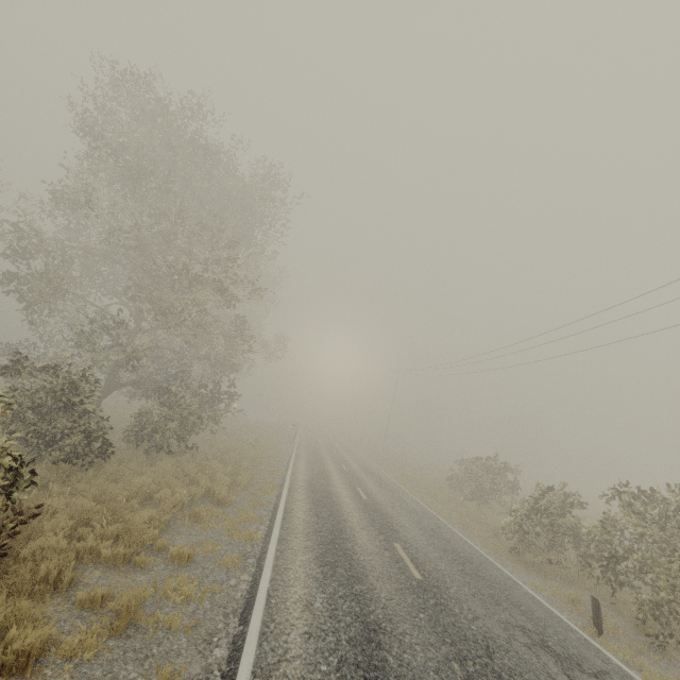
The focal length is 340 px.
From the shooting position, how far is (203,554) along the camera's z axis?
7582 millimetres

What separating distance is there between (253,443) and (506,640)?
69.0ft

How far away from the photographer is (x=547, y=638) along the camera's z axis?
6.96m

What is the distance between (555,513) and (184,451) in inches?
619

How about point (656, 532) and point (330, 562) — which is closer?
point (330, 562)

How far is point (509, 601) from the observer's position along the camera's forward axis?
8.26m

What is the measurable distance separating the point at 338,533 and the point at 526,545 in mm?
7721

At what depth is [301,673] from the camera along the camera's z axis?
4.56 metres

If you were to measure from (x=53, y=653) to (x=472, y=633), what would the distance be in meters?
6.59

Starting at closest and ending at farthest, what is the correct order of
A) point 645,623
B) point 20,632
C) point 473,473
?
point 20,632 → point 645,623 → point 473,473

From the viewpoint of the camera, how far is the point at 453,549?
443 inches

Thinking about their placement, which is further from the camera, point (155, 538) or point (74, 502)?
point (74, 502)

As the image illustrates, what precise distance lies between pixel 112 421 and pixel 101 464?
30.8ft

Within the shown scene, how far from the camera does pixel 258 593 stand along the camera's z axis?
6289 mm

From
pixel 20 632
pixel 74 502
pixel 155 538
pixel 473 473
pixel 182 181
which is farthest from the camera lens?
pixel 473 473

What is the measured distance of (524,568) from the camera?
11477 mm

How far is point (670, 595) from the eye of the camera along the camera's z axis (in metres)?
8.09

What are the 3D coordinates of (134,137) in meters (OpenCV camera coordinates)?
(-9.15, -9.01, 15.13)

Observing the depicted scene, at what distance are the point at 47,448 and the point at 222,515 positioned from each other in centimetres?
596

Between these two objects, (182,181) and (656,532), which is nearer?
(656,532)

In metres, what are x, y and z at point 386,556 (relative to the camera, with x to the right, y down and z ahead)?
(1.25, 5.84, 9.19)

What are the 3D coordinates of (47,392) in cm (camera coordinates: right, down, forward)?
(-852, 153, 989)
